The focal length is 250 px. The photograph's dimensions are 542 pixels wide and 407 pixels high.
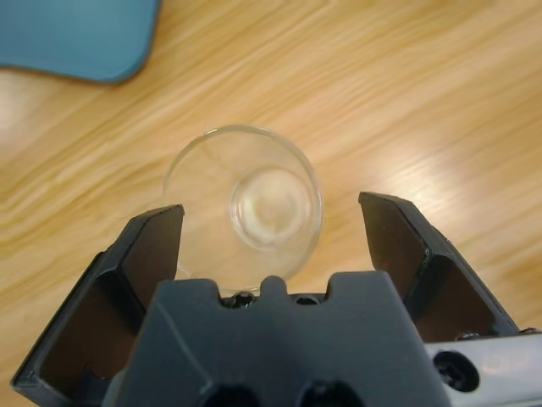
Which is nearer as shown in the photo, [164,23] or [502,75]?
[502,75]

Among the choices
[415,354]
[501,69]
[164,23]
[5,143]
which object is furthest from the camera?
[5,143]

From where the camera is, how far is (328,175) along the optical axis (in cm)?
18.2

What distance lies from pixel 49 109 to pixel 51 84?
2.0 centimetres

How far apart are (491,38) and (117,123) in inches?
10.87

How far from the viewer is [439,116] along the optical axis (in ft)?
0.562

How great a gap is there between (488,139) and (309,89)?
0.127 metres

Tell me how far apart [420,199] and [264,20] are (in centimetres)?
16.8

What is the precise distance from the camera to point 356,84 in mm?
175

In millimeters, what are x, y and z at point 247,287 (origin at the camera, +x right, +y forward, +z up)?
(-22, 193, -51)

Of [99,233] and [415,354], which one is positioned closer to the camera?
[415,354]

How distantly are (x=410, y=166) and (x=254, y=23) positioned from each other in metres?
0.151

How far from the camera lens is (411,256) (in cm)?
8.3

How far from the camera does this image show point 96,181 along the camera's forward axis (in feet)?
0.658

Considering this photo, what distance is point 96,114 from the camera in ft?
0.644

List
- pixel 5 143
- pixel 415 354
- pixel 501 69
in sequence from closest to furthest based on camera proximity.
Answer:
pixel 415 354, pixel 501 69, pixel 5 143

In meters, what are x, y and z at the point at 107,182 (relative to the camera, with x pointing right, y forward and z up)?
(-0.134, 0.200, 0.030)

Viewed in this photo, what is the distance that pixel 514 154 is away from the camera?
6.61 inches

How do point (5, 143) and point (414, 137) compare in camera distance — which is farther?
point (5, 143)

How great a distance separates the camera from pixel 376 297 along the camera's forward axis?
52mm

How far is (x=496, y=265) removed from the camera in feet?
0.570

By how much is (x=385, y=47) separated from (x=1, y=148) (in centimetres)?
31.9

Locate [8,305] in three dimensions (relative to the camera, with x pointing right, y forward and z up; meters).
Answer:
(-0.241, 0.218, -0.077)
